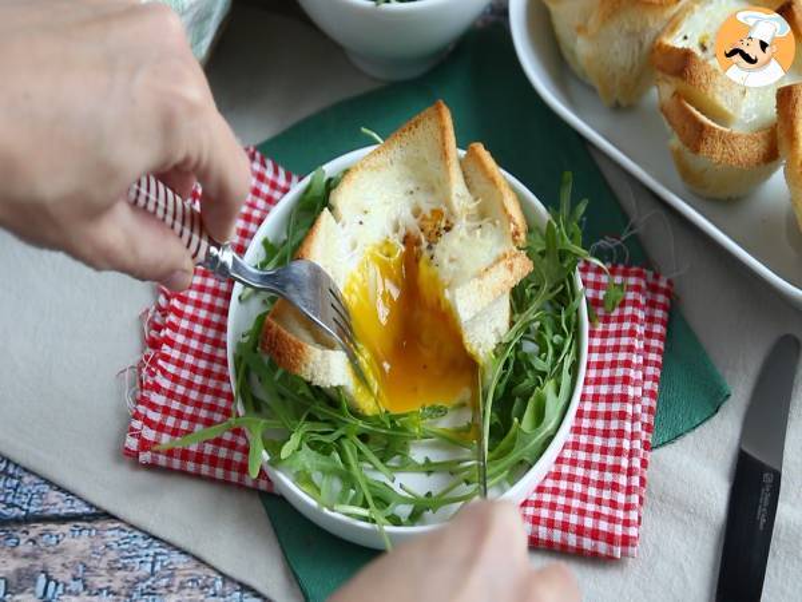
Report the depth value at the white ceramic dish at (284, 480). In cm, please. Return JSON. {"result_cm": 63.2}
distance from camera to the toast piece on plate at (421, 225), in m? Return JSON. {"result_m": 0.678}
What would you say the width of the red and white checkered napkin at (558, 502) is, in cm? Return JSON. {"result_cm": 21.9}
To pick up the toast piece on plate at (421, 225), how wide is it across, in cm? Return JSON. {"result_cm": 9.3}
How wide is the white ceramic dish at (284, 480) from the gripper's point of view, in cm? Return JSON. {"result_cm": 14.8}
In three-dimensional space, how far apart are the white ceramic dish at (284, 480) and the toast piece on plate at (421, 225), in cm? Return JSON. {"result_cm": 12.6}
